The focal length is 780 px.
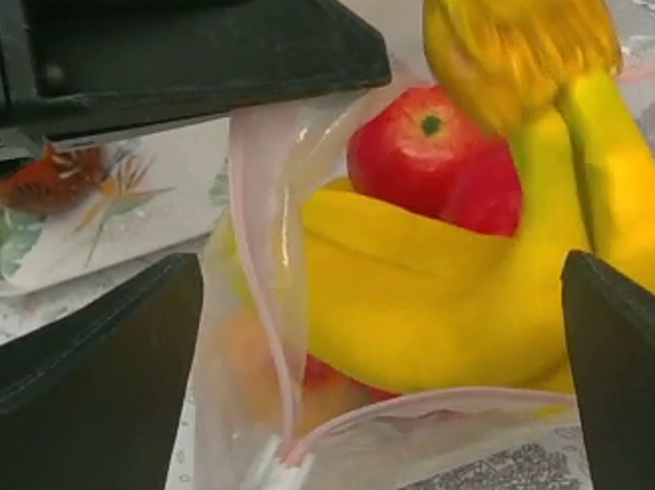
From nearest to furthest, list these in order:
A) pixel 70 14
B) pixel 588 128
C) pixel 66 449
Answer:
1. pixel 66 449
2. pixel 70 14
3. pixel 588 128

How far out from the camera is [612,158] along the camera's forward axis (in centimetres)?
17.2

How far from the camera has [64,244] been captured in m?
0.542

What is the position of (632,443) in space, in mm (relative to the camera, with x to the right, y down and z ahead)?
(42, 27, 108)

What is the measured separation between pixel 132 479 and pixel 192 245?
397 millimetres

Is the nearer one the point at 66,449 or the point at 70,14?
the point at 66,449

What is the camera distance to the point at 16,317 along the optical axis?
1.756ft

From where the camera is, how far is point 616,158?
6.77 inches

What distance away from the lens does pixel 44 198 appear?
20.72 inches

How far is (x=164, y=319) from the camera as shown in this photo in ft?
0.427

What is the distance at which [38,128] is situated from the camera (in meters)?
0.148

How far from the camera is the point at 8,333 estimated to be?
0.532 meters

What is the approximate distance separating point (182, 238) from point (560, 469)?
0.873ft

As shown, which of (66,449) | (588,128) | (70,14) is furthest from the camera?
(588,128)

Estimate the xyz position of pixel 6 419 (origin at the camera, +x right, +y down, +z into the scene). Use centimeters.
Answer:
(-3.1, 1.7, 8.0)

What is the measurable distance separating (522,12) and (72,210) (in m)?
0.436

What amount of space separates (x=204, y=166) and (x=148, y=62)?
0.370m

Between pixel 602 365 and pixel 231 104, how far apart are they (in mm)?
91

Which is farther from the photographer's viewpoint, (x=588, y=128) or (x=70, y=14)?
(x=588, y=128)

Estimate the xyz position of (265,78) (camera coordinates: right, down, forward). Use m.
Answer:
(-0.013, -0.036, 0.167)

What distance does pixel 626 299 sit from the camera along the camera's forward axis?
0.374ft
